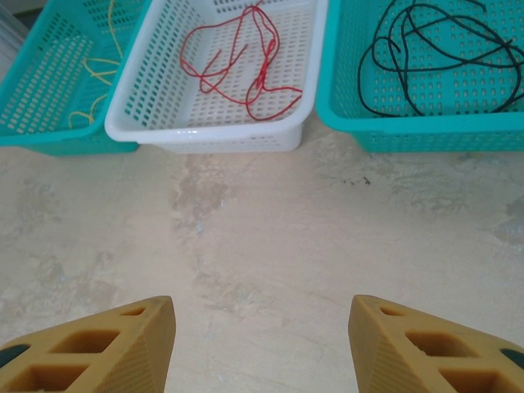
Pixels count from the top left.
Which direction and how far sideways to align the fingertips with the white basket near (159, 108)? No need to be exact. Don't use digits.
Left: fifteen centimetres
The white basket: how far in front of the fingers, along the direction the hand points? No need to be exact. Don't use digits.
Forty centimetres
